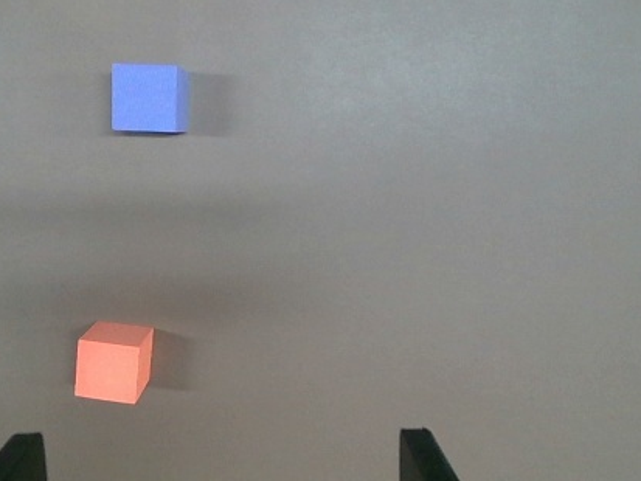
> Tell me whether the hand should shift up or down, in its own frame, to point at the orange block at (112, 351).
In the tool frame, pointing straight at the orange block at (112, 351) requires the gripper to move down.
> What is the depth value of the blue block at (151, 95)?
It's 543 millimeters away.
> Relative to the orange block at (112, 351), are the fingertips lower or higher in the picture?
In the picture, the fingertips appear lower than the orange block at (112, 351).
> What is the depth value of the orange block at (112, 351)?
It's 587 millimeters away.
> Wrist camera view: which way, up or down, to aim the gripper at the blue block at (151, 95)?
Head up to aim at the blue block at (151, 95).
